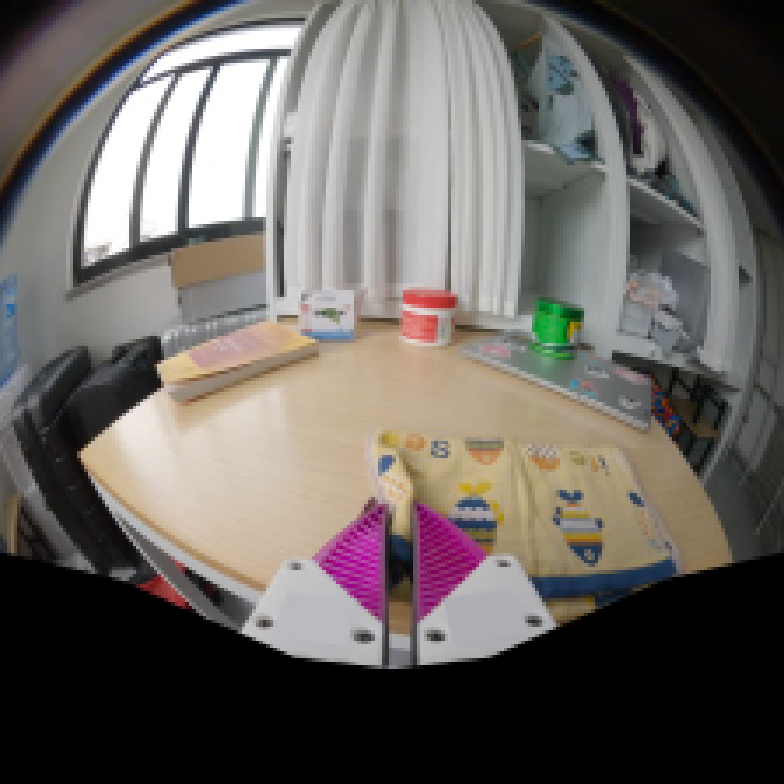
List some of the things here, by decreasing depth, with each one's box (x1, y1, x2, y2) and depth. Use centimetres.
cardboard box: [172, 231, 266, 290], 78.0 cm
small white box: [620, 298, 654, 340], 54.4 cm
small white box: [298, 290, 357, 340], 52.0 cm
white jar with red lid: [399, 287, 458, 346], 48.9 cm
green can: [532, 298, 584, 360], 43.7 cm
yellow book: [158, 322, 318, 402], 43.6 cm
gray laptop: [462, 332, 651, 430], 34.3 cm

